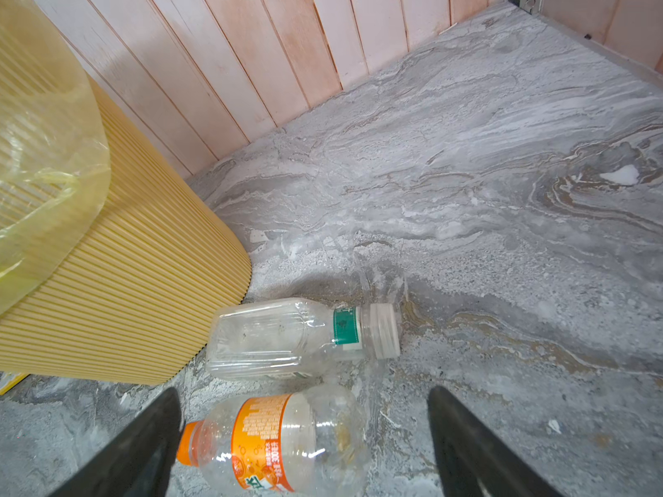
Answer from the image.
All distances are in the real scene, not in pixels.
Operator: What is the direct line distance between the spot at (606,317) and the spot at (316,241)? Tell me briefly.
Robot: Close to 24.9 centimetres.
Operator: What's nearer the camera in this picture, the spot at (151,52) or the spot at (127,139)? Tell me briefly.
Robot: The closer one is the spot at (127,139).
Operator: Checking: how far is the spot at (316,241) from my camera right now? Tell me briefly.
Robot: Roughly 33.7 centimetres from the viewpoint.
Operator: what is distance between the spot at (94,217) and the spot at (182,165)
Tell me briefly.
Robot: Roughly 43.8 centimetres.
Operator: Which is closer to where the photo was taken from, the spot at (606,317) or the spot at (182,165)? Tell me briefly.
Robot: The nearer one is the spot at (606,317).
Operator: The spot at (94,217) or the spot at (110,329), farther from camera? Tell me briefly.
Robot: That's the spot at (110,329).
